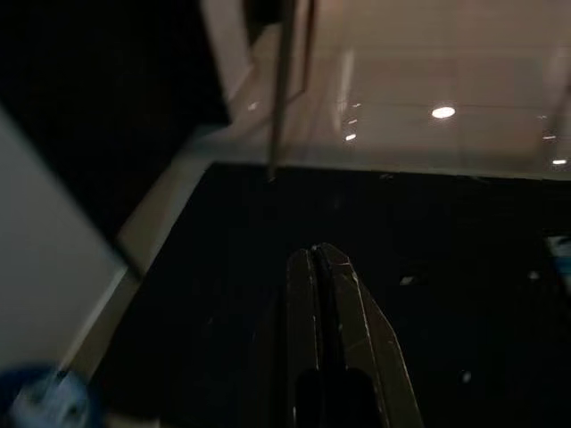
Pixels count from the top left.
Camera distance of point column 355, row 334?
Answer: about 70 mm
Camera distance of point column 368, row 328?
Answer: about 74 mm
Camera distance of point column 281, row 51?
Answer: about 975 mm
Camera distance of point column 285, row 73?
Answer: about 1015 mm
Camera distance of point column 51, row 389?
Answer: about 586 mm
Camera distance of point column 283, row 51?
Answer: about 974 mm
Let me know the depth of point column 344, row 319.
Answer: about 73 mm
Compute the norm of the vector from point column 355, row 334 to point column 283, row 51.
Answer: about 1011 mm
